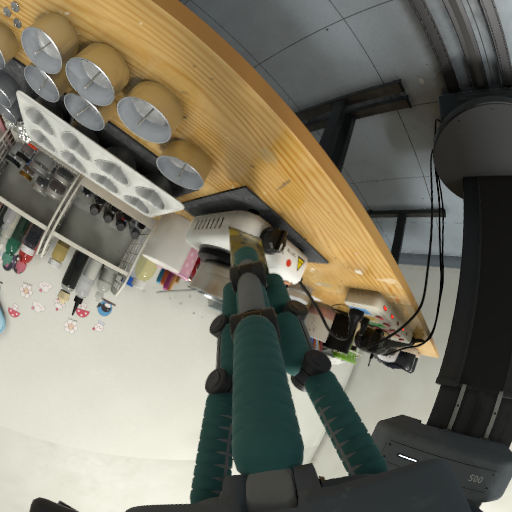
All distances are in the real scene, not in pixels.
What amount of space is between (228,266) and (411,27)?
84.9 centimetres

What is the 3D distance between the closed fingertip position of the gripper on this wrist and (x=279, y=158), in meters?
0.111

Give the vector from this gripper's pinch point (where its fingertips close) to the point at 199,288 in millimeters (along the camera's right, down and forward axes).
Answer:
(-71, 23, 159)

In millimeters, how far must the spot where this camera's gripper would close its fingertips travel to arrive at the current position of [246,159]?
123

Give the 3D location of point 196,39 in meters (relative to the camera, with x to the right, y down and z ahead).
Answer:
(-0.037, -0.134, 0.120)

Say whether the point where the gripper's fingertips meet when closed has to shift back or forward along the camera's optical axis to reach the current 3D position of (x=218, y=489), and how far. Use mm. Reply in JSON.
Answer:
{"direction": "back", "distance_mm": 103}

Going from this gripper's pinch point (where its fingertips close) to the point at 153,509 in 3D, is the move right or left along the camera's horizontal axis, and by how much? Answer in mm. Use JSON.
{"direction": "left", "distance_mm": 17}

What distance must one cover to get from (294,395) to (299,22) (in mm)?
1580

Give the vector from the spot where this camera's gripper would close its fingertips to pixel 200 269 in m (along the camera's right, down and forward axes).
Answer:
(-0.074, -0.001, 0.180)

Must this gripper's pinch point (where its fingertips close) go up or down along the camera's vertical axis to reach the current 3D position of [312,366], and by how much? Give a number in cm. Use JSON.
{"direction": "down", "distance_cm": 3.1}

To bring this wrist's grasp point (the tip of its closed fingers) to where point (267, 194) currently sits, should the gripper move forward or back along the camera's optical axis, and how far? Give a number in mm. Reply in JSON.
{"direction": "forward", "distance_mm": 102}

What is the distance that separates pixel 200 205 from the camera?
0.373m

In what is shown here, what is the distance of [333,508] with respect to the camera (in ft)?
0.084

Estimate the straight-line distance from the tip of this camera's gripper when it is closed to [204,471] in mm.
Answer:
119

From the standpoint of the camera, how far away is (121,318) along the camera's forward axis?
2.134 feet

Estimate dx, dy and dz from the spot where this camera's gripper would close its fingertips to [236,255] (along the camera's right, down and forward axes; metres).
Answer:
(-0.010, -0.020, -0.006)

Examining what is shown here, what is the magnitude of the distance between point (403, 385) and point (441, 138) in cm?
141.0

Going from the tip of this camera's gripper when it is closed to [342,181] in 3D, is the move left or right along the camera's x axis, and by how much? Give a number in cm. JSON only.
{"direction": "right", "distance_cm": 8.1}

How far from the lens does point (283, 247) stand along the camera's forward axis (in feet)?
0.994

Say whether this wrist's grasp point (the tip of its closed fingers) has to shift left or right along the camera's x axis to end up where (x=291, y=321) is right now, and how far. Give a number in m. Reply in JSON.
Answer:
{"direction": "right", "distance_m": 0.022}
